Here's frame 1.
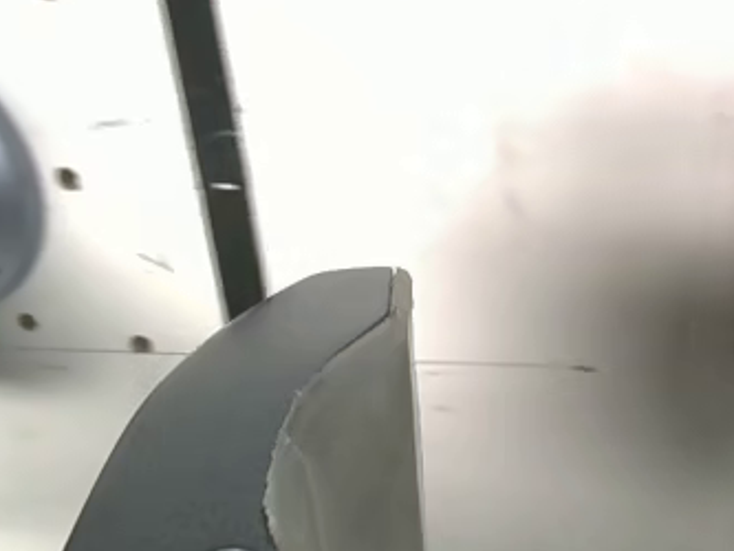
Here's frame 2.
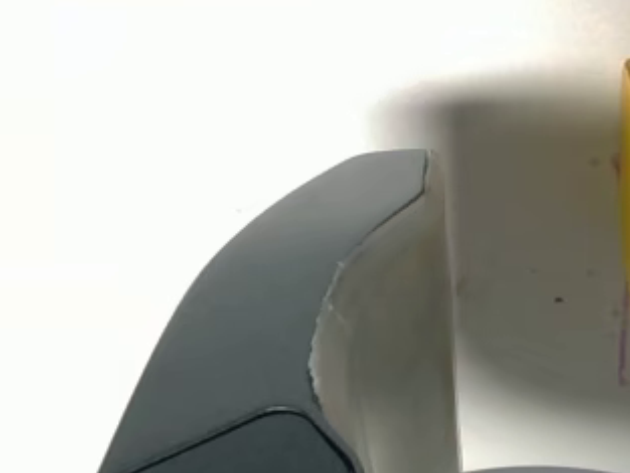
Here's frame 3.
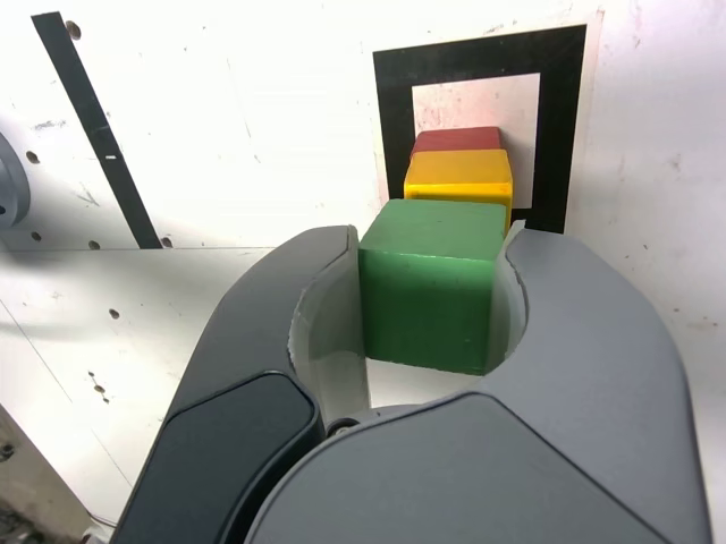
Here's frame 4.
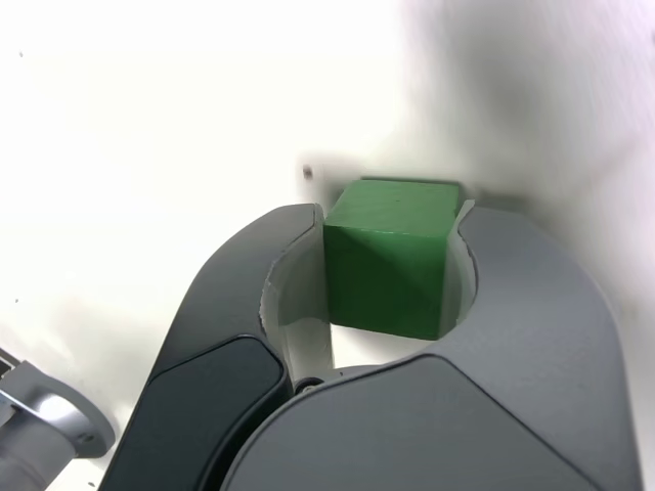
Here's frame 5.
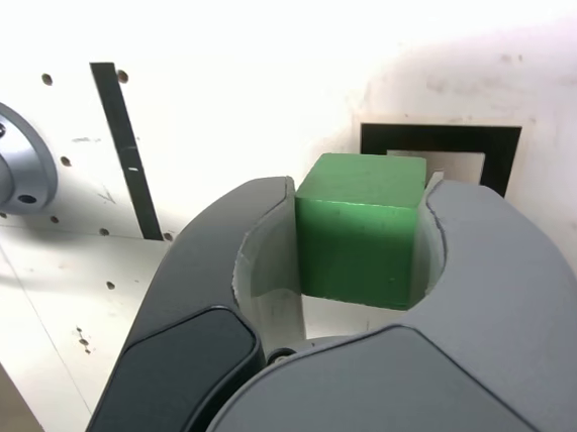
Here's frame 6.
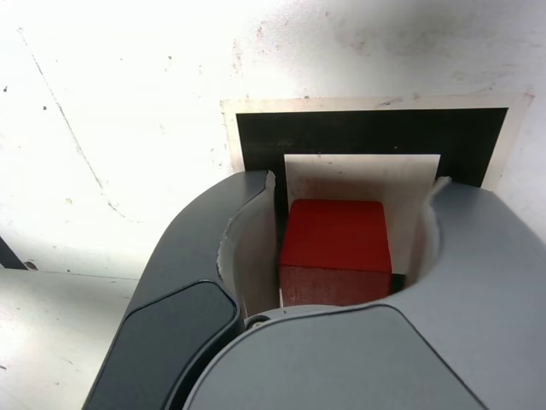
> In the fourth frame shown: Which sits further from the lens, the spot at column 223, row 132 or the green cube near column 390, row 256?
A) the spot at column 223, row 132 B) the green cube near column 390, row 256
A
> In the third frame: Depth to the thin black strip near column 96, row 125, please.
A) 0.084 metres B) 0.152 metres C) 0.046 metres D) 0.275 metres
D
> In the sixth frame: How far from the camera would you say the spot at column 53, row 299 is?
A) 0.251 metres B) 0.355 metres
A
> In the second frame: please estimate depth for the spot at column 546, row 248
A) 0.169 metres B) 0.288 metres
A
